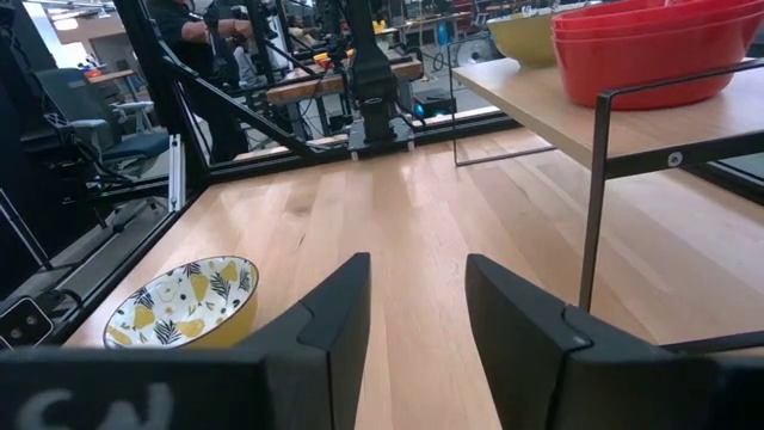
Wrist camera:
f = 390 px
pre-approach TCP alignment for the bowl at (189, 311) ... 19 centimeters left, then 16 centimeters down
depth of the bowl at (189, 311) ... 36 centimeters
